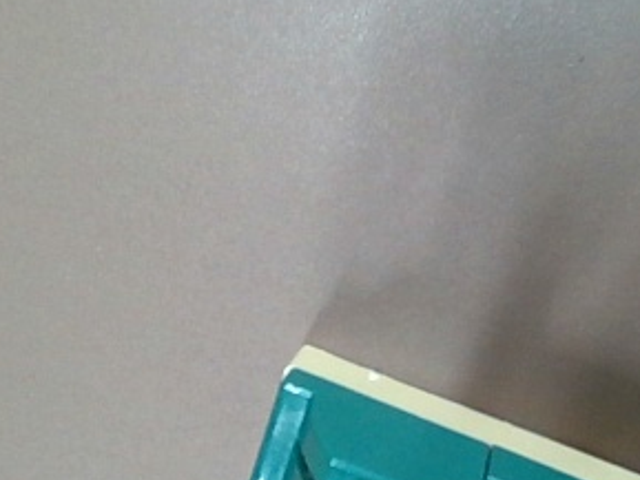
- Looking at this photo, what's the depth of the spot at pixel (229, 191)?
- Approximately 22 cm
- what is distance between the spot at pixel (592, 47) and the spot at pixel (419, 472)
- Approximately 10 cm
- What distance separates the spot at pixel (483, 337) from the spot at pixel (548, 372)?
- Approximately 2 cm
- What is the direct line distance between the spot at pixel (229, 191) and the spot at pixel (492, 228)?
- Approximately 7 cm
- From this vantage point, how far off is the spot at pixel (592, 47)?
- Approximately 19 cm
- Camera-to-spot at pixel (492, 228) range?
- Approximately 20 cm
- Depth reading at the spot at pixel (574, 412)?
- Approximately 21 cm
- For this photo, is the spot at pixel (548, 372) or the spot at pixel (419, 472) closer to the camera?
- The spot at pixel (419, 472)
